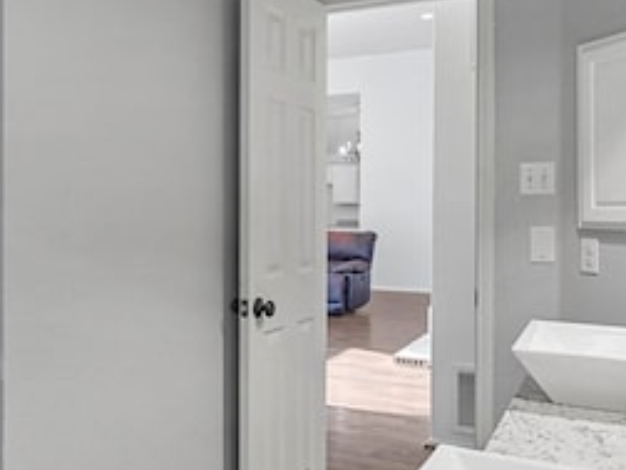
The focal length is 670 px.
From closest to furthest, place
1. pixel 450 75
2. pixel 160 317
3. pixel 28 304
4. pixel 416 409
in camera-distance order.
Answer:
1. pixel 28 304
2. pixel 160 317
3. pixel 450 75
4. pixel 416 409

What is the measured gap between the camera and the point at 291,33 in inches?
98.8

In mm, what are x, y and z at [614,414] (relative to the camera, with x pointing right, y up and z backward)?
(656, -391, -1612)

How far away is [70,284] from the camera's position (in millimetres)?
1623

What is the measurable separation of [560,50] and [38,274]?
1933 millimetres

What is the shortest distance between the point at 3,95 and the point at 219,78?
3.18 feet

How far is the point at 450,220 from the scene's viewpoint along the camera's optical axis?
3629mm

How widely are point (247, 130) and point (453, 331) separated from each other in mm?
1783

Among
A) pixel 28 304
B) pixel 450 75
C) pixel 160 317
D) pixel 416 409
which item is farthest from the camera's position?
pixel 416 409

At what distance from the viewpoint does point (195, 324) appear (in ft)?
7.10

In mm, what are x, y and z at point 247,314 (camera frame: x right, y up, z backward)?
(-237, -264, -2278)

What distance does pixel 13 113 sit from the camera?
1420 mm

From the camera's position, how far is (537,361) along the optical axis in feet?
5.38

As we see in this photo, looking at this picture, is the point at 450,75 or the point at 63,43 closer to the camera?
the point at 63,43

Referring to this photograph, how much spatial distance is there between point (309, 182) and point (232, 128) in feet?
1.53

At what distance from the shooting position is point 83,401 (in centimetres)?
168

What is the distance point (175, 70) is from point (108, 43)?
12.8 inches

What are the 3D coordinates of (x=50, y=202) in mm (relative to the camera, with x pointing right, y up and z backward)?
(-635, 80, -1542)

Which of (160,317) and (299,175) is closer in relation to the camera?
(160,317)

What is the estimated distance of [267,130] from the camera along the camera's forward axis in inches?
93.2

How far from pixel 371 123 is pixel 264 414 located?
21.4 ft

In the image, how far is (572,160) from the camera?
2436mm
